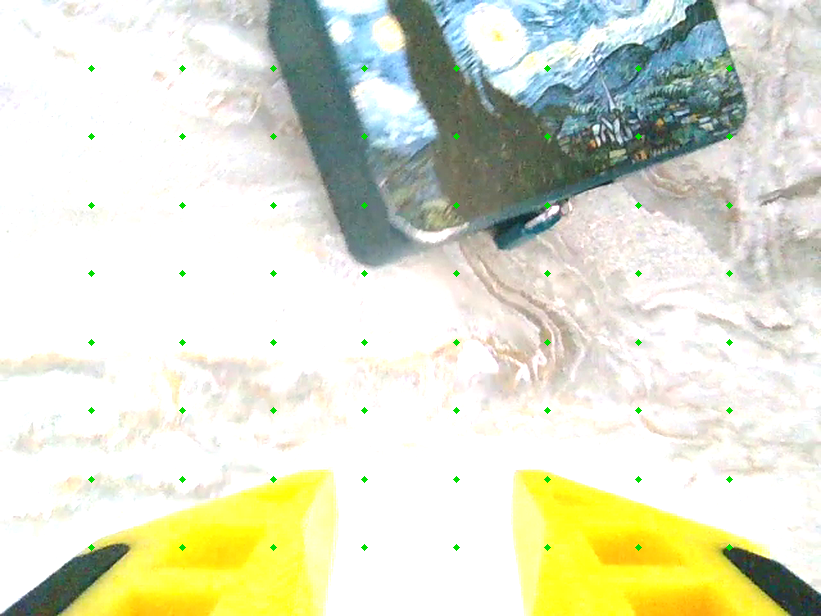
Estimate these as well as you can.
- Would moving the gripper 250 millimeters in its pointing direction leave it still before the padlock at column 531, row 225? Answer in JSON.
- {"estimate": false}
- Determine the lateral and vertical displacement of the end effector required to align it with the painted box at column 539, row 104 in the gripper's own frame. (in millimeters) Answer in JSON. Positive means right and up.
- {"right_mm": 43, "up_mm": 58}
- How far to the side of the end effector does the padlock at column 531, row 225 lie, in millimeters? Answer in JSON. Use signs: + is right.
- {"right_mm": 52}
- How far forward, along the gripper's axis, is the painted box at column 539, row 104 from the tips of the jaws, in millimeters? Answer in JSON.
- {"estimate_mm": 126}
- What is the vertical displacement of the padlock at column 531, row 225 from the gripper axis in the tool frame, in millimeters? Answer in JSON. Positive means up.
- {"up_mm": 5}
